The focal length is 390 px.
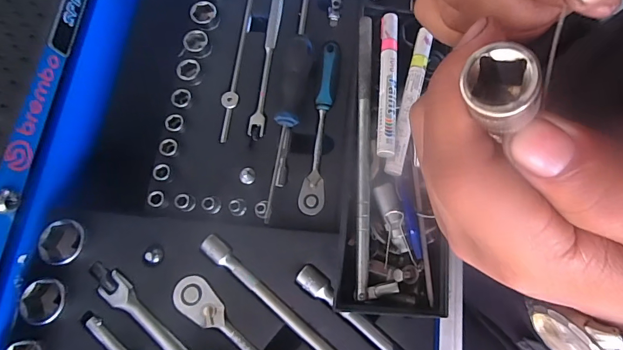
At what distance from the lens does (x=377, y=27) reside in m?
0.378

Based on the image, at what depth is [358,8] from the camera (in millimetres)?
435

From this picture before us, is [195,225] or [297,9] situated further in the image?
[297,9]

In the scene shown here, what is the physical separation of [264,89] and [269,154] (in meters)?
0.073

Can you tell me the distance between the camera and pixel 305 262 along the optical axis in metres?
0.379

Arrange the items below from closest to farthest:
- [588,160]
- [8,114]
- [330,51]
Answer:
[588,160] < [8,114] < [330,51]

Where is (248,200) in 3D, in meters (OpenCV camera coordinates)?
(-0.059, 0.024, 0.403)

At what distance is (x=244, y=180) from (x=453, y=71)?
0.322 m

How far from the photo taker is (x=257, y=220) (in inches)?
15.64

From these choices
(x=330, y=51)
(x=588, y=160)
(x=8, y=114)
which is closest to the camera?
(x=588, y=160)

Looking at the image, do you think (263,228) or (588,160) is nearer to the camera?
(588,160)

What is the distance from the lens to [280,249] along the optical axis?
1.267 feet

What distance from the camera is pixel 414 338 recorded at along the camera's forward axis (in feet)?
1.152

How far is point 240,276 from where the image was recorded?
0.387m

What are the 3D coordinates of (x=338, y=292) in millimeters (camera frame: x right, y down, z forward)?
(24, 94, 326)

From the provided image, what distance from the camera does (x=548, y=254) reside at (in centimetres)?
10.2

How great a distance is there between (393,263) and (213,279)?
0.551 ft

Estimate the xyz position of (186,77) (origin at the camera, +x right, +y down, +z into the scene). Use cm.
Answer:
(-12.8, -10.4, 43.2)

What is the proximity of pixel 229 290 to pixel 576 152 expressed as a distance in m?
0.345

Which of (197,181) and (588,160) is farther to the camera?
(197,181)

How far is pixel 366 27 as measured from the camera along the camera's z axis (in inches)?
14.14

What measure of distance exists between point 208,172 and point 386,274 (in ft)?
0.672

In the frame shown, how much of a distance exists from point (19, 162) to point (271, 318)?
258 mm
